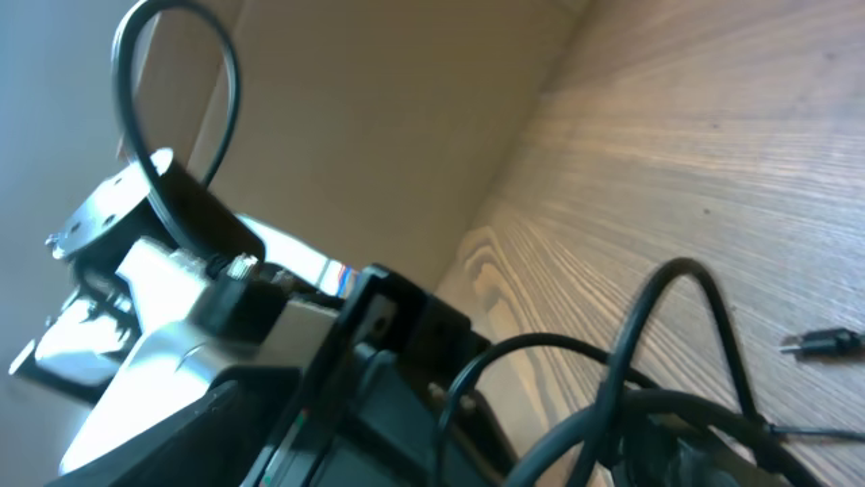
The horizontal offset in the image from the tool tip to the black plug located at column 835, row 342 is 20.8 cm to the right.
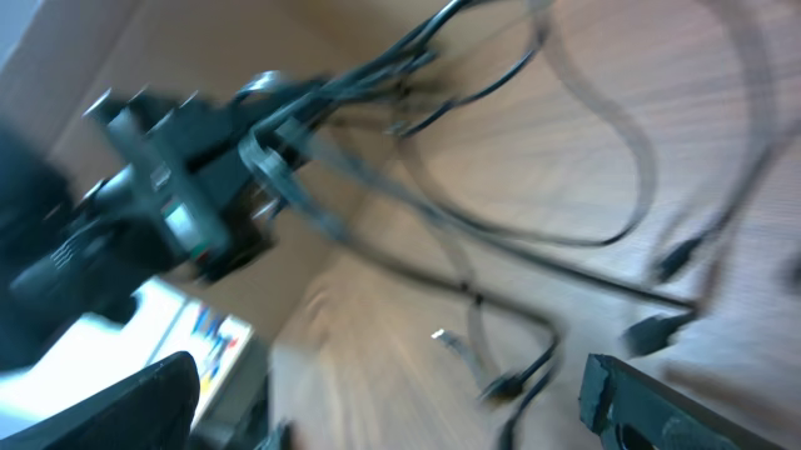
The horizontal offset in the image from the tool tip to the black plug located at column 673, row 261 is 15.7 cm to the right.
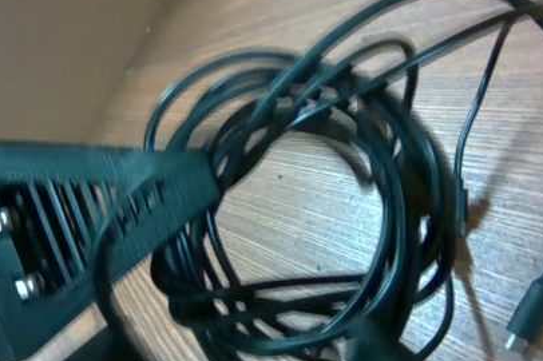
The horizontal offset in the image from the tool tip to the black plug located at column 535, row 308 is 11.4 cm to the right.
